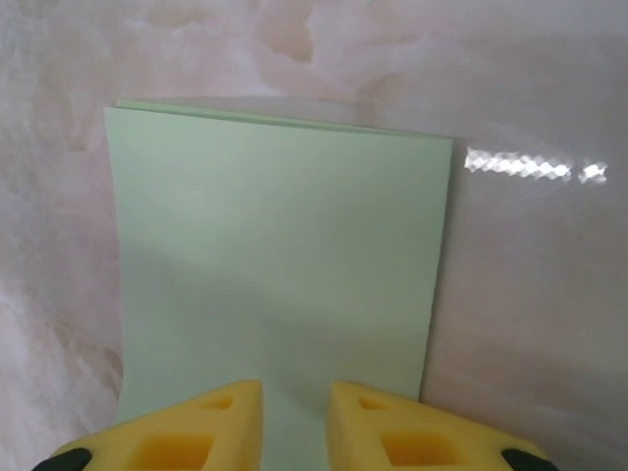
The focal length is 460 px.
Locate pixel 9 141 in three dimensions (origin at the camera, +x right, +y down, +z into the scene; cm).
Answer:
(-11.3, -3.5, 16.4)

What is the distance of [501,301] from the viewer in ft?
0.231

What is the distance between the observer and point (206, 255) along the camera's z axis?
0.107 metres

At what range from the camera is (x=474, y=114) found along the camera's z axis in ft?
0.223

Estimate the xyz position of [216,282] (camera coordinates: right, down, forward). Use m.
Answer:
(-0.023, 0.011, 0.107)

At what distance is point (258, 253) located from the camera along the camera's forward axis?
0.097 m

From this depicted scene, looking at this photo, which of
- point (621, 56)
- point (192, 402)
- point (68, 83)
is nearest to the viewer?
point (621, 56)

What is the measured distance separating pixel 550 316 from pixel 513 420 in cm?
1.8

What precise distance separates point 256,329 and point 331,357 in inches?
0.77

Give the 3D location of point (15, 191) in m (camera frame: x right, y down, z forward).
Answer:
(-0.113, -0.017, 0.168)

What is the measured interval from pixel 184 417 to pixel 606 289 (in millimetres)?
64

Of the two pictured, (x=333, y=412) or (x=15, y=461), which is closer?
(x=333, y=412)

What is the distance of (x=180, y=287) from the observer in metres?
0.116

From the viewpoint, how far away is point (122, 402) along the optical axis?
14.5 cm

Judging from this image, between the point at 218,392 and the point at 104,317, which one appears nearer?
the point at 218,392

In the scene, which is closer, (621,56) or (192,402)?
(621,56)

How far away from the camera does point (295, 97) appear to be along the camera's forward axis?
0.086m

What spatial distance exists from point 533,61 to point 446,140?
0.016m

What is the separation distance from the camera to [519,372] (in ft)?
0.233

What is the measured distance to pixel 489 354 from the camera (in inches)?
2.88

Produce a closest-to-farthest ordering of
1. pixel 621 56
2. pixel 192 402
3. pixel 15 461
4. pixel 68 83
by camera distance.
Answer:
pixel 621 56
pixel 192 402
pixel 68 83
pixel 15 461

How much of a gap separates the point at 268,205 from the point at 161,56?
0.047 meters

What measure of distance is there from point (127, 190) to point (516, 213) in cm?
9.7
